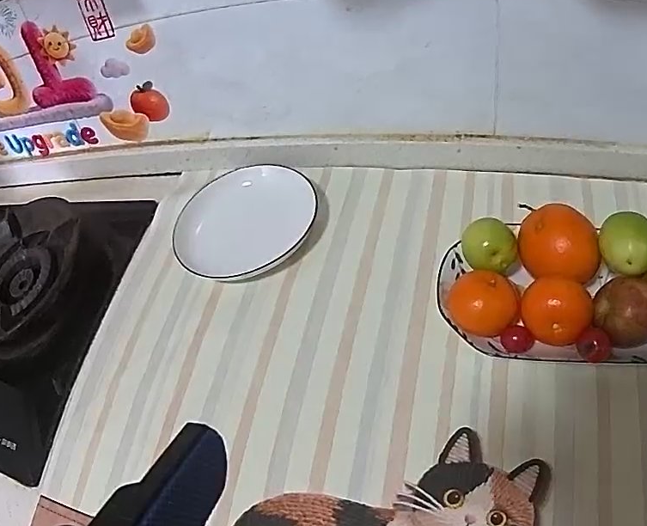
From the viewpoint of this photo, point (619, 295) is 384 millimetres away.
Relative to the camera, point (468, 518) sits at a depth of 366 millimetres.
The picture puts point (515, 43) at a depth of 473 millimetres.
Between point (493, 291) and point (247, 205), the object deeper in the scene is point (247, 205).
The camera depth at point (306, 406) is 462 millimetres.
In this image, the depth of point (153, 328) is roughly 557 millimetres.
